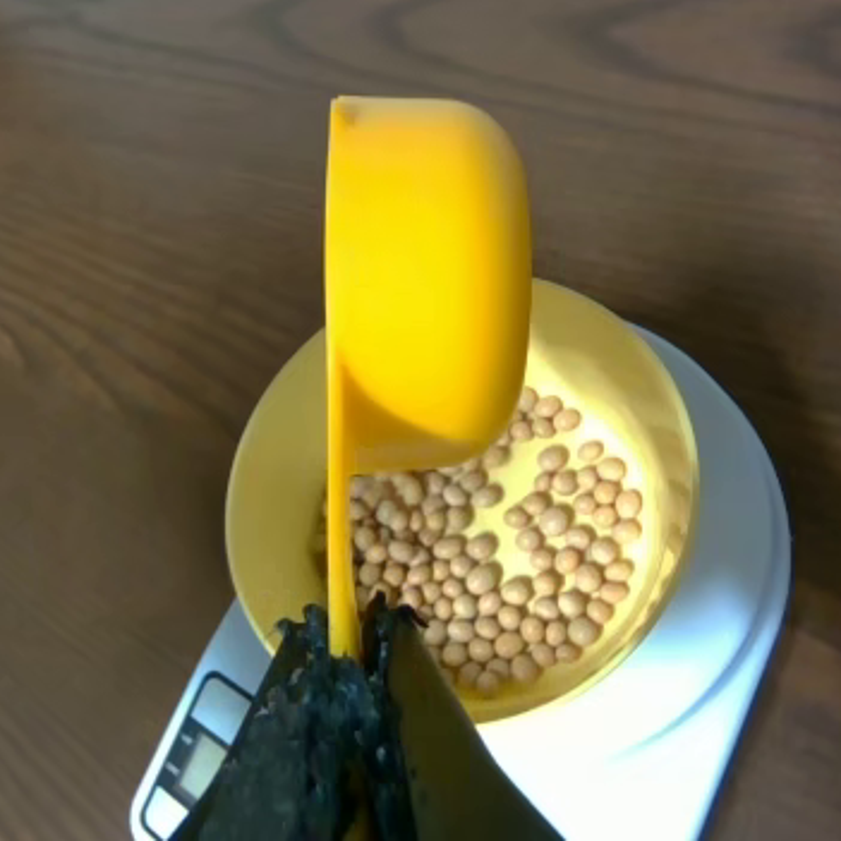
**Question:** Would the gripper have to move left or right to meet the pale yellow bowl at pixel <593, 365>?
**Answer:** right

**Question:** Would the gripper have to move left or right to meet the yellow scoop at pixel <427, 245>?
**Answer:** right

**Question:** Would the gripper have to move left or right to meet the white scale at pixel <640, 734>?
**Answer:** right

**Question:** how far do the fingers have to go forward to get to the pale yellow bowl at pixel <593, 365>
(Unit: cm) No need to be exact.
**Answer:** 12 cm

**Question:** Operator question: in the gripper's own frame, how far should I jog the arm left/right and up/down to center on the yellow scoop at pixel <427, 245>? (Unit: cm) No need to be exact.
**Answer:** right by 1 cm, up by 5 cm

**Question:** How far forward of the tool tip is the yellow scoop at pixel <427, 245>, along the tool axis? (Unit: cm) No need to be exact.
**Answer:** 3 cm

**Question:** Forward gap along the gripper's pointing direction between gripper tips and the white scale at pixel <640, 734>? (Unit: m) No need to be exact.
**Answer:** 0.07 m

